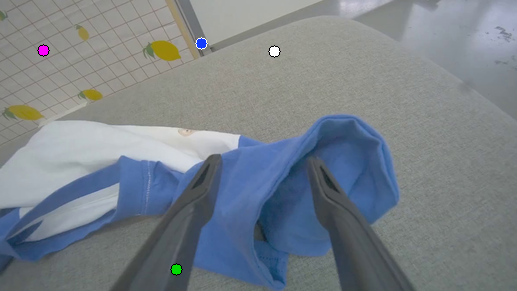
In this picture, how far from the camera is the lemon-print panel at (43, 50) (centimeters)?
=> About 66.1 centimetres.
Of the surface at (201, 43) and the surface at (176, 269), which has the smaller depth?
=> Should be the surface at (176, 269).
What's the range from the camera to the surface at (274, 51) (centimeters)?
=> Looks like 33.1 centimetres.
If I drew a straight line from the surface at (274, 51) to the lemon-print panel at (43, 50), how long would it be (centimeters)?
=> My estimate is 81.9 centimetres.
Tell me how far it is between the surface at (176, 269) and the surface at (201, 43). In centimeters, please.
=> Just about 104.7 centimetres.
